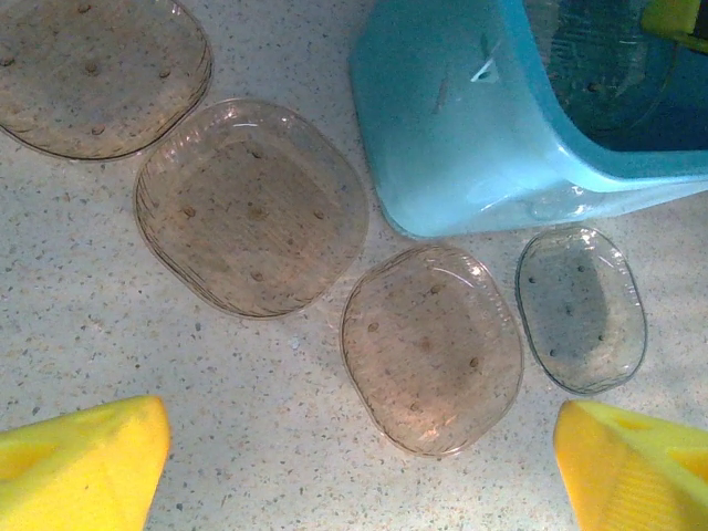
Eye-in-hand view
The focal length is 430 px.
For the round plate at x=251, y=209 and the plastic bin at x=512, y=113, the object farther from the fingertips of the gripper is the round plate.
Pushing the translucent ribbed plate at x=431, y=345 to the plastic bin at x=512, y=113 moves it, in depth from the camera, closer
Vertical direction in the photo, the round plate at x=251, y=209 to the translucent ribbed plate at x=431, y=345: down.
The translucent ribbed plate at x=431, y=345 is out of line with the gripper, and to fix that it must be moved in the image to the left.
